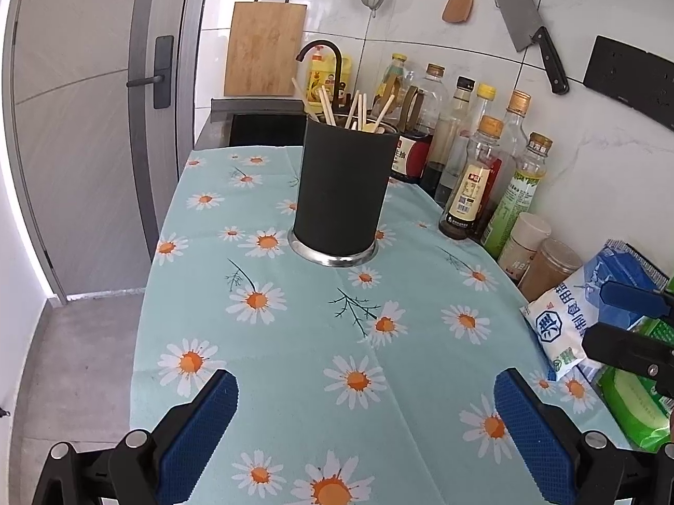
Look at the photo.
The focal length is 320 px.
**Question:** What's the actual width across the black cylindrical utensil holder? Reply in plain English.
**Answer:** It measures about 0.099 m.

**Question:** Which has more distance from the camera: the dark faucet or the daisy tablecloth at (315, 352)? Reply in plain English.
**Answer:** That would be the dark faucet.

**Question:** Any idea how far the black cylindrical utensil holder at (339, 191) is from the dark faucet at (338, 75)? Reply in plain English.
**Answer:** Looks like 0.807 m.

